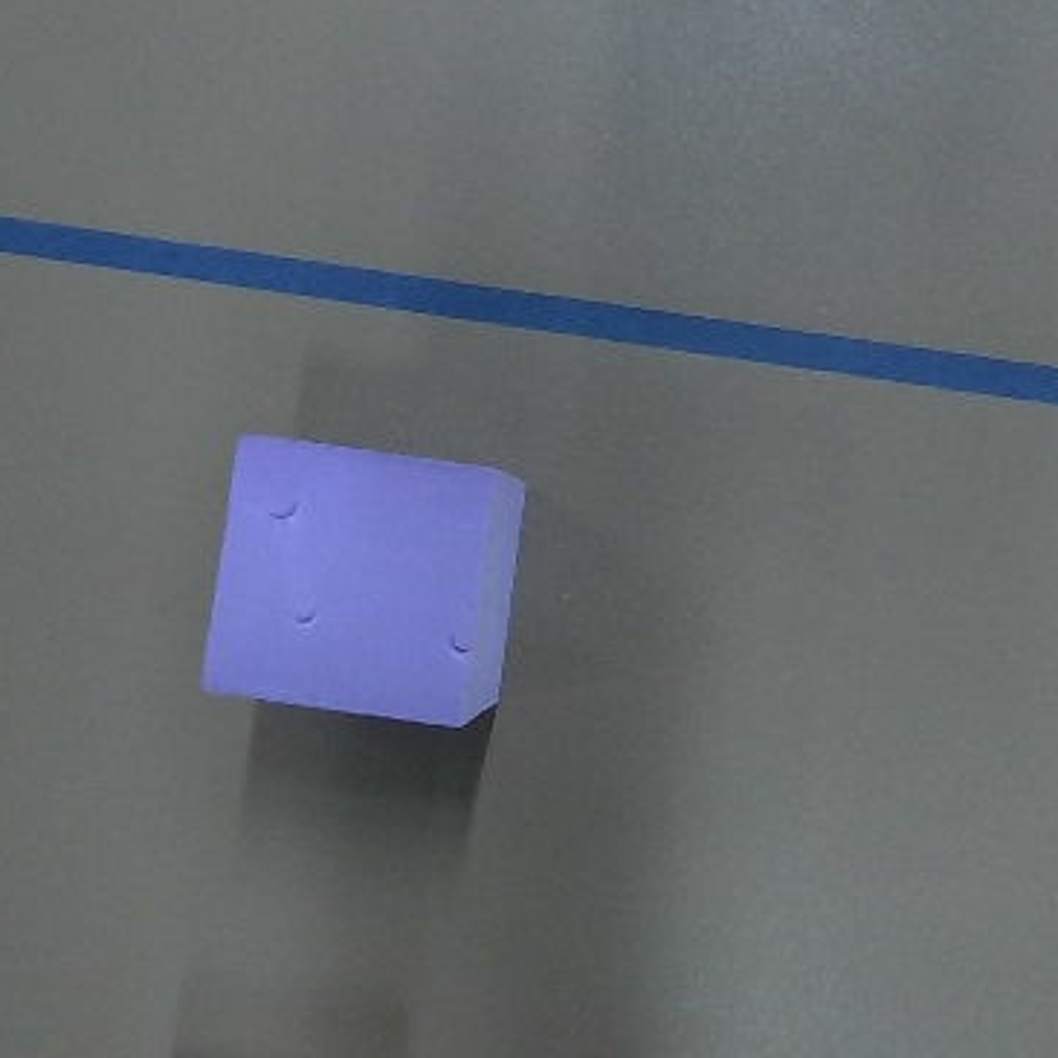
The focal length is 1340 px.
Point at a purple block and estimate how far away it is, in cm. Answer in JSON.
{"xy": [369, 560], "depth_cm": 30.6}
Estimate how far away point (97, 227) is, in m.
0.376
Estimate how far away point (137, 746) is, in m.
0.369
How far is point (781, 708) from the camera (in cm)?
35.9
